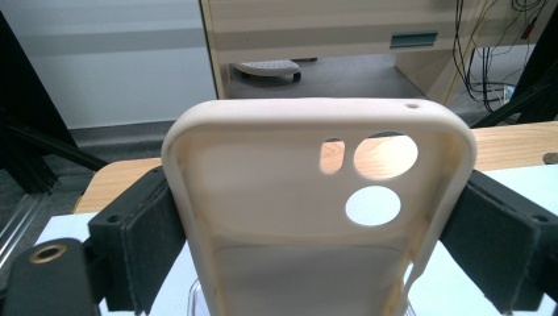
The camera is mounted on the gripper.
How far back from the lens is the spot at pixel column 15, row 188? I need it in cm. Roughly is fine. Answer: 119
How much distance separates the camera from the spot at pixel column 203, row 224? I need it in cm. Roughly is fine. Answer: 9
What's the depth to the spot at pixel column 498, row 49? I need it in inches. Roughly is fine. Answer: 54
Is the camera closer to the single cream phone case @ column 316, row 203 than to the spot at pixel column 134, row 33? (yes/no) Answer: Yes.
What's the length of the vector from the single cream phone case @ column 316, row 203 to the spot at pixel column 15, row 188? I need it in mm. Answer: 1587
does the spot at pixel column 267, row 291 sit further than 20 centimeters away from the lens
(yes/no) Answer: No.
